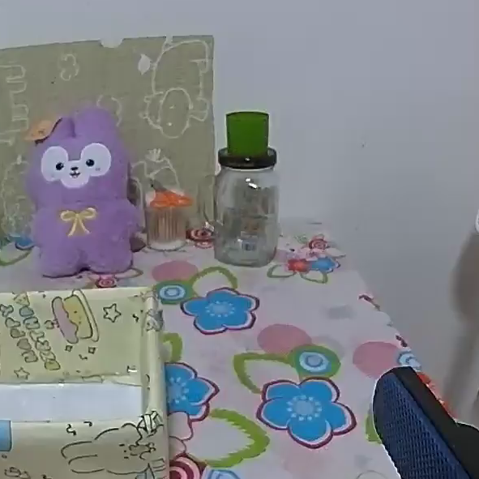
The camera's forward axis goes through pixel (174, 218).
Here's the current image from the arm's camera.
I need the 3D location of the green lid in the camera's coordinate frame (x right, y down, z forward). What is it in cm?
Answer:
8.5, -12.0, 56.5
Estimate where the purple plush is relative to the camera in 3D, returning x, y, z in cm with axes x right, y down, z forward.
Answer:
-11.6, -6.9, 61.1
